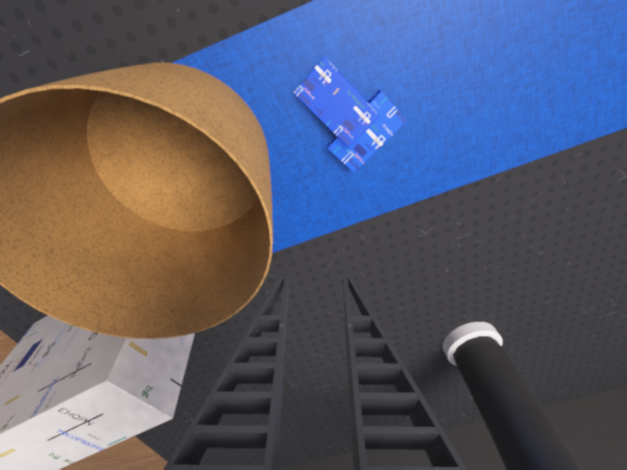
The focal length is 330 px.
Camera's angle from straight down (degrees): 34 degrees
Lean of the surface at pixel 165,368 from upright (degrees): 0 degrees
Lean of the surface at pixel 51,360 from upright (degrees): 0 degrees
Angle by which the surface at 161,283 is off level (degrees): 88 degrees
